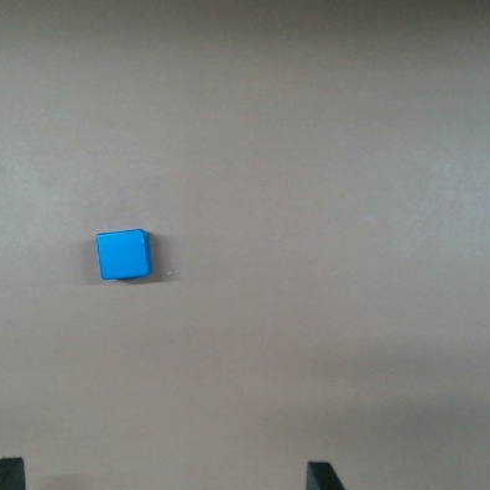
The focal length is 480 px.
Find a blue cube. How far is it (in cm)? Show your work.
Location: (123, 250)
Edges: (99, 257), (150, 251)
Apparent span = √((150 - 99)² + (257 - 251)²) = 51 px
Actual span ≈ 5.4 cm
Distance from the camera = focal length × actual span / apparent span = 480 × 5.4 / 51 = 50.8 cm
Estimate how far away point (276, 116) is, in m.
0.530
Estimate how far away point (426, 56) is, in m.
0.522
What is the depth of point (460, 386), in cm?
55.7
